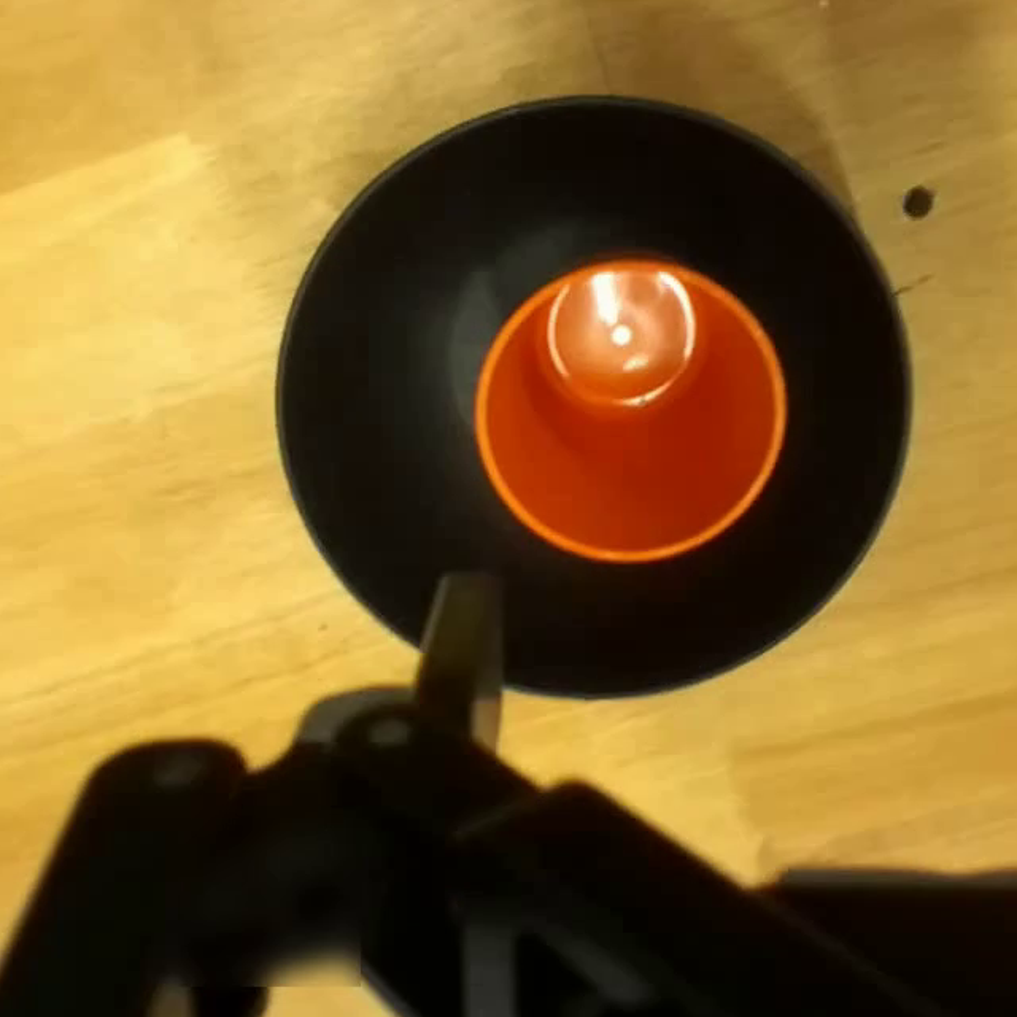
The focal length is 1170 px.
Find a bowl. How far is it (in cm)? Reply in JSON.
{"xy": [375, 393], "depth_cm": 35.9}
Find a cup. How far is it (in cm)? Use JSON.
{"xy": [630, 463], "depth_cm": 37.1}
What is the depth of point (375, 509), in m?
0.358
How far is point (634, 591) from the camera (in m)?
0.388
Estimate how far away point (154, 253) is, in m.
0.378
